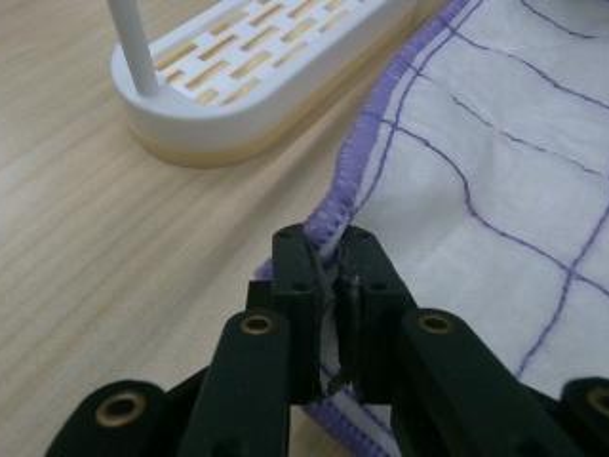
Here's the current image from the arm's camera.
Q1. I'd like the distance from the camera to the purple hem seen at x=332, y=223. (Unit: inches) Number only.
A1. 4.2

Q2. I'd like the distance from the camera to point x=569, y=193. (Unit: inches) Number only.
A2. 5.9

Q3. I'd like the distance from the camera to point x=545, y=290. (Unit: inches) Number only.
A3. 4.8

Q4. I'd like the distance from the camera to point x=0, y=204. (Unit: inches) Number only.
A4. 5.5

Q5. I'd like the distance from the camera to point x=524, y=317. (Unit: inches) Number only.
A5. 4.6

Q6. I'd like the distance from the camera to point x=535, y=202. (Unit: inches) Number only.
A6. 5.8

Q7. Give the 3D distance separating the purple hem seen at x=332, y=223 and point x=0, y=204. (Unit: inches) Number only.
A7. 4.7

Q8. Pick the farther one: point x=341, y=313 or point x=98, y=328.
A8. point x=98, y=328

